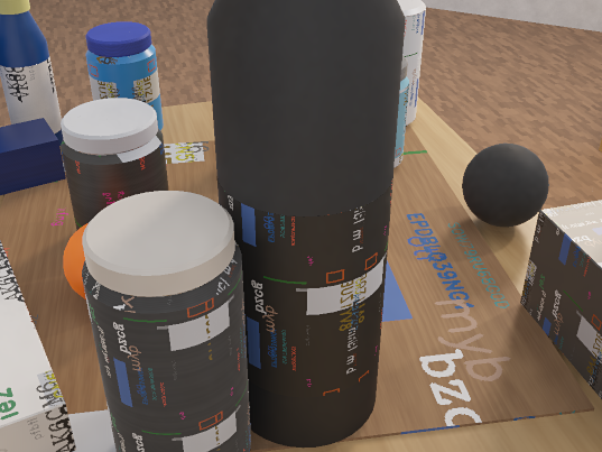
Q1. Find the distance between point (331, 363) and the camera. A rough figure will do. Write numbers in words.
A1. three hundred ninety-two millimetres

Q2. What depth does the camera see point (530, 261) at? A rough figure will do. Write numbers in words.
A2. five hundred ten millimetres

Q3. How far into the scene is the jar at (170, 340), counting from the camera? A rough figure will do. Write numbers in words.
A3. three hundred twenty-nine millimetres

Q4. Is point (320, 47) at less than 100 millimetres from the camera? (yes/no)
A4. no

